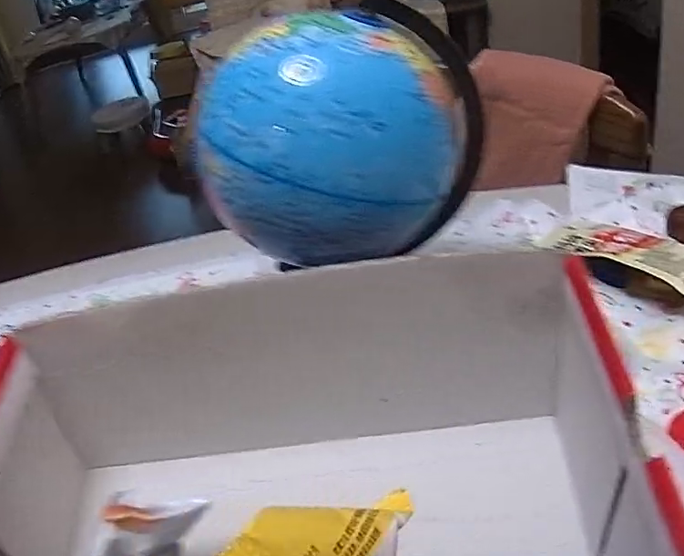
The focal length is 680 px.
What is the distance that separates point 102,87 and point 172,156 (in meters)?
1.43

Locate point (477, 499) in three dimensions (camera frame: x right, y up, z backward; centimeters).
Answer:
(6.9, -10.9, -32.1)

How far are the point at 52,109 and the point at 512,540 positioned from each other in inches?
152.62

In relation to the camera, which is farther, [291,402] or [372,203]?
[291,402]

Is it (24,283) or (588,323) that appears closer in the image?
(588,323)

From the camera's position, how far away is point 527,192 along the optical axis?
56.2 centimetres

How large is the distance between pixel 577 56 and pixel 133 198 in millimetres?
1599

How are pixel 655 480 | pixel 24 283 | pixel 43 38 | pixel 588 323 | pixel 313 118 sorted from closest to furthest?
pixel 655 480 < pixel 588 323 < pixel 313 118 < pixel 24 283 < pixel 43 38

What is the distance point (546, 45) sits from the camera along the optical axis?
1.96 meters

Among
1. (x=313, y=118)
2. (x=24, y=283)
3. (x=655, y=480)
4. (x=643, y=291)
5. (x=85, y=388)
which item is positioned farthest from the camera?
(x=24, y=283)

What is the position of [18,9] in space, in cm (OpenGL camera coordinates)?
(-223.3, 203.3, -420.9)

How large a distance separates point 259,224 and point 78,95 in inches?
151.74

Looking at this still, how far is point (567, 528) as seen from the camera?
300 mm

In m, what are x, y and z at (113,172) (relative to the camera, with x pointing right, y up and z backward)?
(-0.911, 0.454, -2.635)

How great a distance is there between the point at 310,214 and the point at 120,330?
0.11m

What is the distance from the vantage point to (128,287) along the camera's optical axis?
53.1 cm

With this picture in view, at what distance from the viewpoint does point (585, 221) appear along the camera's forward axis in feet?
1.66

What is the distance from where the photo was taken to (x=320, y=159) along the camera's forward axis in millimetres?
300

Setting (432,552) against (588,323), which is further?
(432,552)

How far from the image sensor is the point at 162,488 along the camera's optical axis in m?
0.35

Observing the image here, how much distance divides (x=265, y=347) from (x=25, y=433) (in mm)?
128

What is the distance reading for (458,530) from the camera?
0.31m

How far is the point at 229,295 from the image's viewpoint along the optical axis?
31.5 cm
